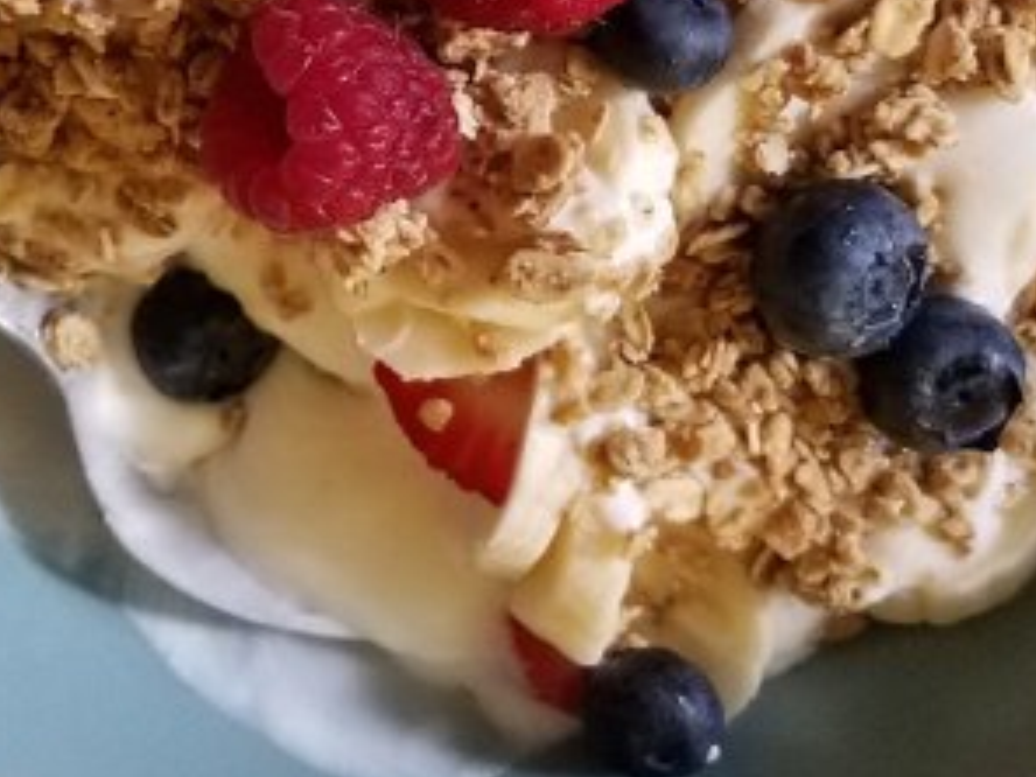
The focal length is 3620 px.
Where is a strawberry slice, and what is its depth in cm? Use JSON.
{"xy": [467, 425], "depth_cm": 36.6}
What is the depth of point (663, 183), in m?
0.346
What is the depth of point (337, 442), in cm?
37.9
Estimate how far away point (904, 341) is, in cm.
35.3
